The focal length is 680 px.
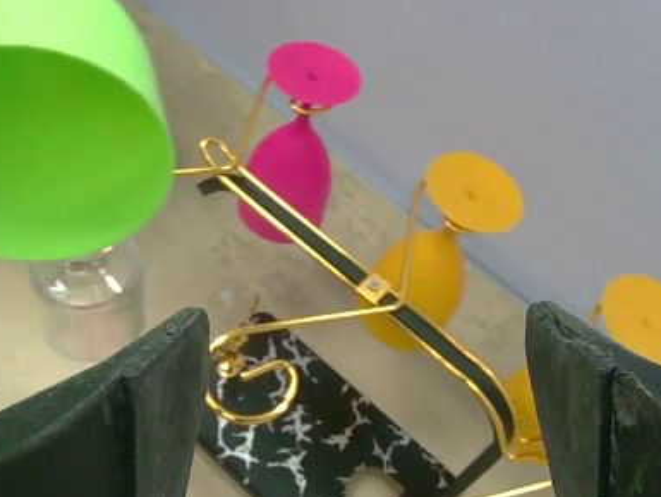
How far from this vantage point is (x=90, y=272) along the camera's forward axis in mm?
411

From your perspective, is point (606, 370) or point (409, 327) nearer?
point (606, 370)

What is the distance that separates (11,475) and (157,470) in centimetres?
4.7

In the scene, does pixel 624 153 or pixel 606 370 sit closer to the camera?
pixel 606 370

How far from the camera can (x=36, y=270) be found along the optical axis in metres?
0.406

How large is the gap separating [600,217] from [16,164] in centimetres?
61.3

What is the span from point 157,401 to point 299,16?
2.468ft

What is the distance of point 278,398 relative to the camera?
2.120 feet

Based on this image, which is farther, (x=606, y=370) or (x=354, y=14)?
(x=354, y=14)

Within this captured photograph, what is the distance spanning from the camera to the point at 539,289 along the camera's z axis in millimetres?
796

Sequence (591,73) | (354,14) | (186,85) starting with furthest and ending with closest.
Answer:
1. (186,85)
2. (354,14)
3. (591,73)

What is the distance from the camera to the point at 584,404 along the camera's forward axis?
0.106m

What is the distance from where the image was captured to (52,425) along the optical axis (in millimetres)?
85

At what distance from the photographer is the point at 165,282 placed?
0.716 meters

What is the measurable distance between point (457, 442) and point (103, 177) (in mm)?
548

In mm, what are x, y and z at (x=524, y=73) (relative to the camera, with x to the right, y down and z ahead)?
(192, -174, 655)

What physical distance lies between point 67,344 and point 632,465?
0.422m

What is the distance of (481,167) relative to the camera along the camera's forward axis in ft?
1.635

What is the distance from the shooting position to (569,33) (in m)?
0.604

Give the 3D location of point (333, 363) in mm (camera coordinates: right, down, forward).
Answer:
(4, 118, 695)

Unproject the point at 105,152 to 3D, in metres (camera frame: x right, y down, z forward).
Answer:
(-0.068, -0.029, 0.208)

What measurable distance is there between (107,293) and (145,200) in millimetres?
229

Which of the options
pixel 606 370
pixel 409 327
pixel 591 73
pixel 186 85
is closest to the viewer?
pixel 606 370
